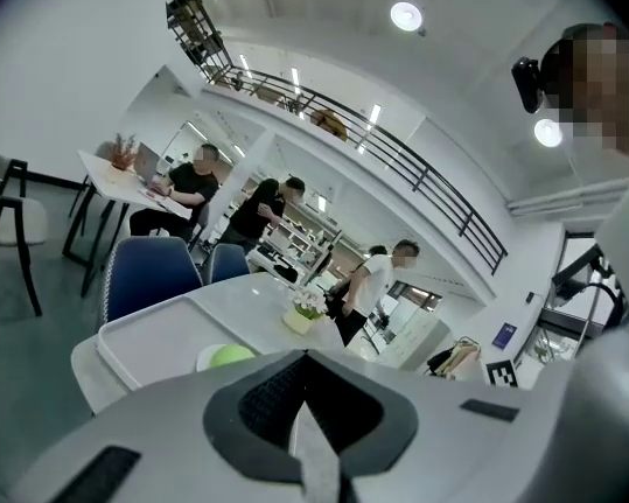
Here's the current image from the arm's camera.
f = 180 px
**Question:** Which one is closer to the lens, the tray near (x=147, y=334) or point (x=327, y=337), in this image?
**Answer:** The tray near (x=147, y=334)

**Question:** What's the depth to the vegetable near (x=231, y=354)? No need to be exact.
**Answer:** 0.3 metres

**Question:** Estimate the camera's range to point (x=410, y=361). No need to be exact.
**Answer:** 3.3 metres

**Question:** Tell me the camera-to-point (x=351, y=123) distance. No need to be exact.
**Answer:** 3.1 metres

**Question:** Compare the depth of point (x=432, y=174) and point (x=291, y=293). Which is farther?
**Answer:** Point (x=432, y=174)

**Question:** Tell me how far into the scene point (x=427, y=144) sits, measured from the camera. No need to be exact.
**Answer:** 3.1 metres

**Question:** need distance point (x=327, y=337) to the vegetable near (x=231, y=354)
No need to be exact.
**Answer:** 0.7 metres

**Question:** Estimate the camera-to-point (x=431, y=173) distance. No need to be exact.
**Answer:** 3.1 metres

